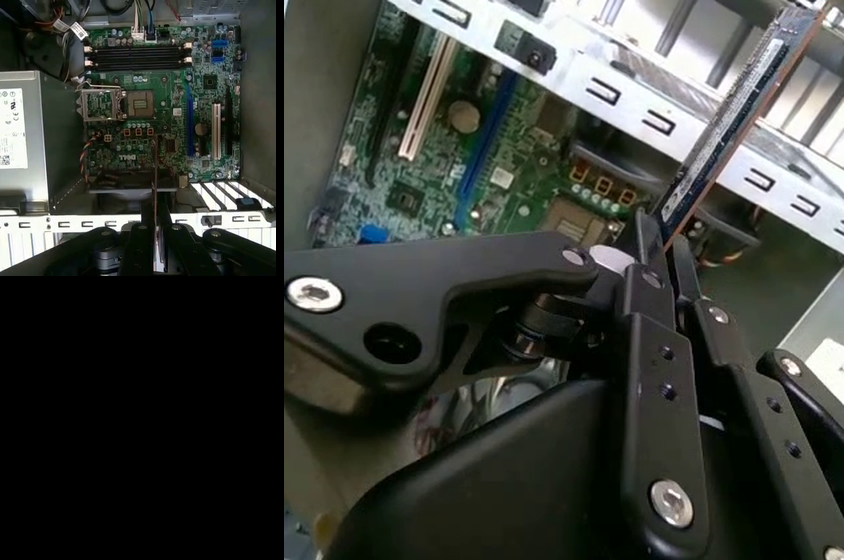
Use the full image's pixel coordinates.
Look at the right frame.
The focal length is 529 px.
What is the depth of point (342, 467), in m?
0.062
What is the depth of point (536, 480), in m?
0.066
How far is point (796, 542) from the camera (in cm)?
6.5
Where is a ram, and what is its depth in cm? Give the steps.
Position in the image: (739, 110)
Opposite edges: (661, 235), (805, 7)
Span in pixels = √((805 − 661)² + (235 − 7)²) = 270 px
True span ≈ 6.7 cm
Distance = focal length × true span / span in pixels = 529 × 6.7 / 270 = 13.1 cm
